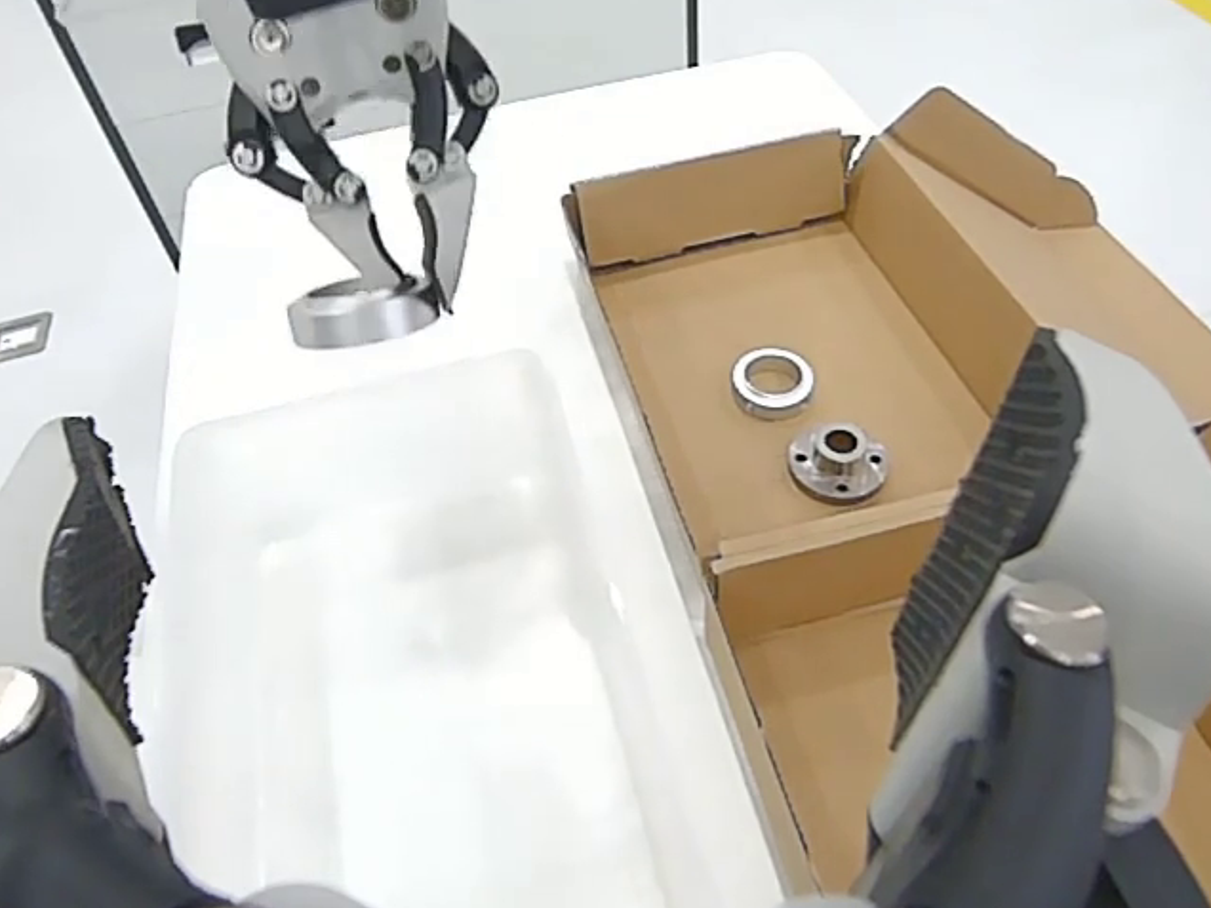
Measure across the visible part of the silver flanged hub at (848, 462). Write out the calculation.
Real size ≈ 5.7 cm
Endpoints: (789, 462), (888, 462)
Size in the image = 888 − 789 = 99 px
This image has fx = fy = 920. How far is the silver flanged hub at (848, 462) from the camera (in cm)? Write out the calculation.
Depth = focal length × real size / size in the image = 920 × 5.7 / 99 = 53.0 cm
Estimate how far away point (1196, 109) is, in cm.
189.9
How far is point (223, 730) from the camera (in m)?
0.458
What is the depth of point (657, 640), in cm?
47.0
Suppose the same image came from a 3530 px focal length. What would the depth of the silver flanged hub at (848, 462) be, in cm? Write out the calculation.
Depth = focal length × real size / size in the image = 3530 × 5.7 / 99 = 203.2 cm
